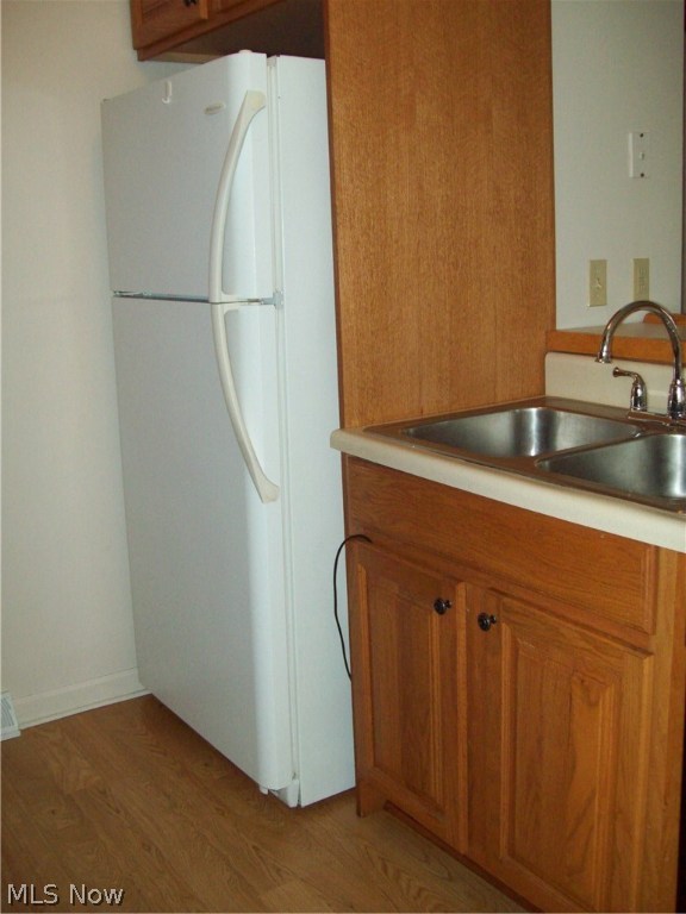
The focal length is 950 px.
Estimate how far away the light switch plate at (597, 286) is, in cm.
239.7
